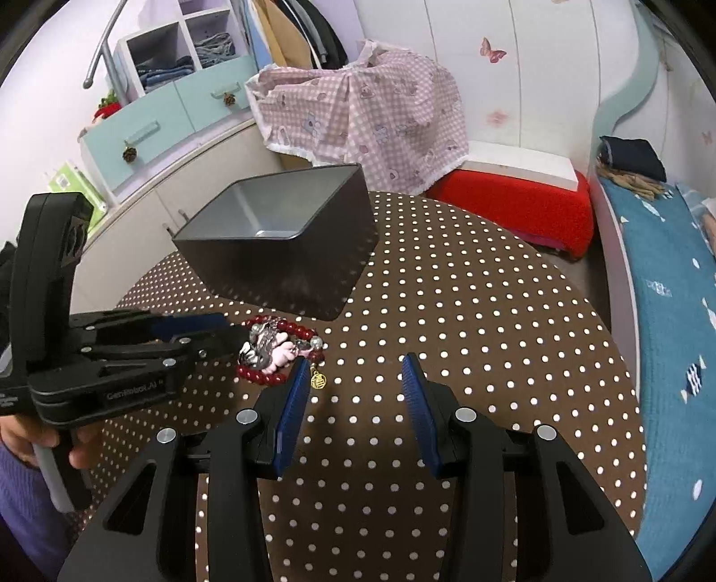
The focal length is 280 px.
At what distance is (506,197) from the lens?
980mm

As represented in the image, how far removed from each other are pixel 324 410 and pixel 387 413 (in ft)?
0.115

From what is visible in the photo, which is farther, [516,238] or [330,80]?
[330,80]

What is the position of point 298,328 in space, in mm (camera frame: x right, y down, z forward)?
(-36, 20, 180)

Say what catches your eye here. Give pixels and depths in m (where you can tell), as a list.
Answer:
- bracelet (291, 329)
- blue sheet (662, 291)
- red bench (515, 202): 0.972 m
- round table (470, 314): 0.162 m
- pink checked cloth (367, 108): 0.661 m

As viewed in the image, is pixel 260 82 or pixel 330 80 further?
pixel 260 82

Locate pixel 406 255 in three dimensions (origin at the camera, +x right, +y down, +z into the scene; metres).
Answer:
(0.041, -0.033, 0.211)

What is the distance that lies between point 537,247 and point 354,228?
1.287m

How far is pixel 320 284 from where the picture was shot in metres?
0.164

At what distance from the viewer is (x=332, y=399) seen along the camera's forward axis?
148mm

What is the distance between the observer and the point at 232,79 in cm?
76.5

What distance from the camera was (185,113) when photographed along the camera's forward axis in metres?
0.693

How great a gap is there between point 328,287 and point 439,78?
1.194 metres

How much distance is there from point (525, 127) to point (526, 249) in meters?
1.315

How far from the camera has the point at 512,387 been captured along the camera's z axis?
0.409 ft

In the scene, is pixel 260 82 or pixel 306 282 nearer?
pixel 306 282

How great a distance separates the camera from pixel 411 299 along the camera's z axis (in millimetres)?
182

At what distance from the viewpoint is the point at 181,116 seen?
68.8cm
